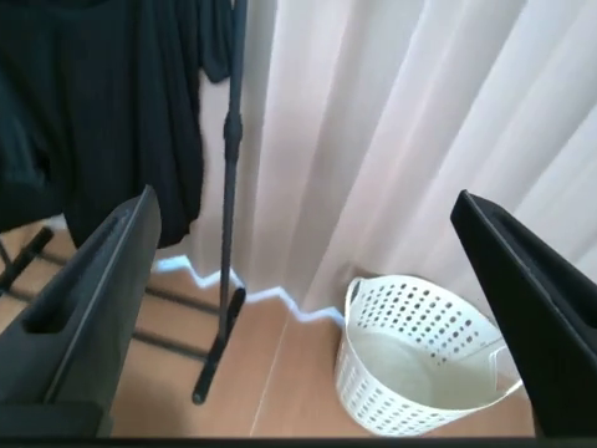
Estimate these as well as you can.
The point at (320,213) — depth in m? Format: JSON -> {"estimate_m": 1.065}
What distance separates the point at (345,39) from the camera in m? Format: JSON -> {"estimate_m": 0.728}
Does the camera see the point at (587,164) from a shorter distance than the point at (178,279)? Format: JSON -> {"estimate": true}
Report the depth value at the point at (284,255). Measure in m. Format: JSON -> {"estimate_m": 1.275}
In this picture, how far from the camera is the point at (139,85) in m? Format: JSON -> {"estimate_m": 0.750}
